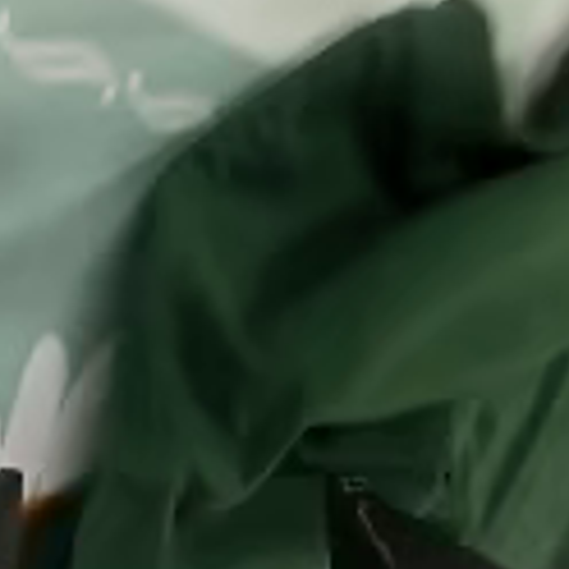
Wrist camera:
Okay, how far behind the spot at (61,75) does the spot at (144,277) sit?
(A) 140 millimeters
(B) 75 millimeters
(C) 40 millimeters
=> (C) 40 millimeters
